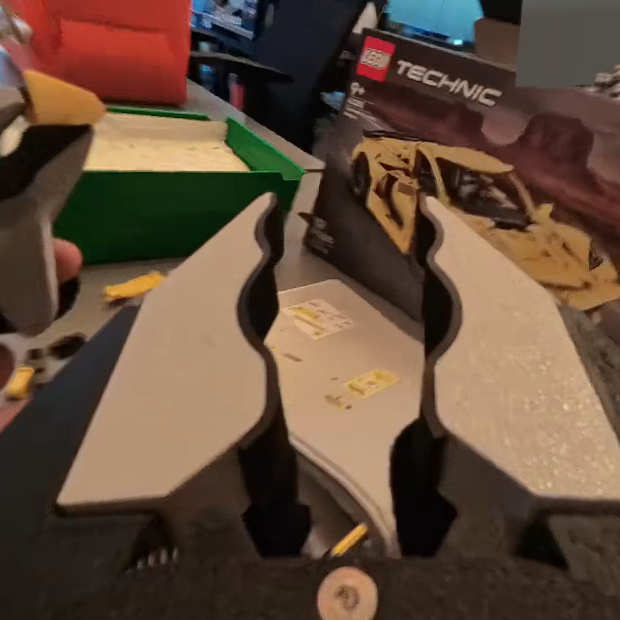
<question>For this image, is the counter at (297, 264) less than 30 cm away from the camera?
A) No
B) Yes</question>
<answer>A</answer>
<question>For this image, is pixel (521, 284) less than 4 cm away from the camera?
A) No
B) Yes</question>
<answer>A</answer>
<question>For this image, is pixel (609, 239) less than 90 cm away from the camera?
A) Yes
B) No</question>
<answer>A</answer>
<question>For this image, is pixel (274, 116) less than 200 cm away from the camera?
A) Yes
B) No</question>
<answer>A</answer>
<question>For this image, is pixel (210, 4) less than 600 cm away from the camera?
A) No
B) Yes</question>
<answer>B</answer>
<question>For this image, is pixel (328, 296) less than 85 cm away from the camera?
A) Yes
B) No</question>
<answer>A</answer>
